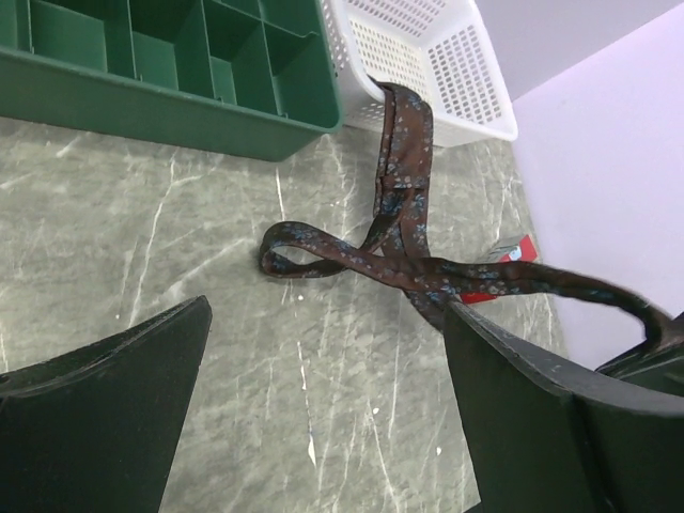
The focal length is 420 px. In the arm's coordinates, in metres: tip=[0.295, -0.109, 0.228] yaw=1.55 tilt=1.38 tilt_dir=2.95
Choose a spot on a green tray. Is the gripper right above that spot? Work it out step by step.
Green tray: pixel (231, 77)
Spot straight below the gripper: (141, 378)
Offset right in the picture ≈ 0.021 m
Offset up in the picture ≈ 0.299 m
Picture right, in the arm's axes = (cos(yaw), sin(yaw)) = (cos(1.55), sin(1.55)) = (0.021, 1.000)
Picture up, in the arm's axes = (-sin(yaw), cos(yaw)) = (-1.000, 0.021)
Move = offset right × picture right + offset up × picture up = 0.021 × (0.021, 1.000) + 0.299 × (-1.000, 0.021) = (-0.299, 0.027) m
Target = tip + move = (0.295, -0.109) + (-0.299, 0.027) = (-0.004, -0.082) m
Length of the move = √((-0.299)² + 0.027²) = 0.300 m
Lined up (within 0.02 m)? 0.300 ≥ 0.02, so no
